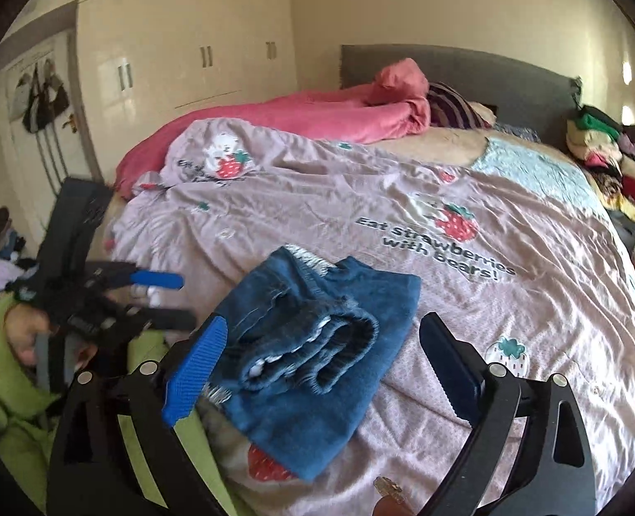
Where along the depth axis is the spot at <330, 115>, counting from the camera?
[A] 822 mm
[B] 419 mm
[A]
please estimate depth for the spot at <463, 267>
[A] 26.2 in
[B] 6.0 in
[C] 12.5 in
[C]
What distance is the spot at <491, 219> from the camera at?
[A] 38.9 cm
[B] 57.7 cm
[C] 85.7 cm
[A]
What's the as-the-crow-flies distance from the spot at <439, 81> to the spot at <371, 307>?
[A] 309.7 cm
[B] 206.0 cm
[B]
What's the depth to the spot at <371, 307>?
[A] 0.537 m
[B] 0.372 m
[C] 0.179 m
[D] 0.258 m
[D]
